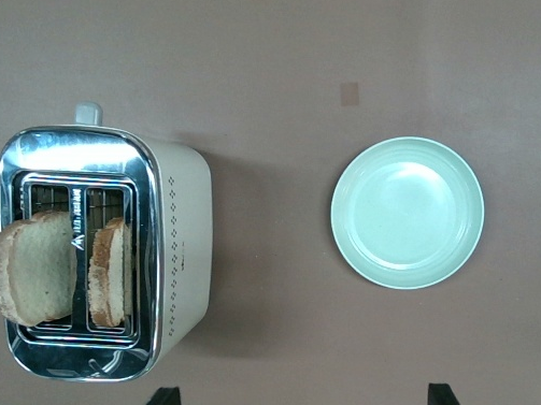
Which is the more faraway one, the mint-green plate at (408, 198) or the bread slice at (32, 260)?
That would be the mint-green plate.
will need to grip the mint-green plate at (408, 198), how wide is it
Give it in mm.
roughly 198 millimetres
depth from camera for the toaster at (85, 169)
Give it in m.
0.379 metres.
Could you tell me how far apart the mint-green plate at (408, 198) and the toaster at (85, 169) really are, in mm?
It comes to 370 millimetres.
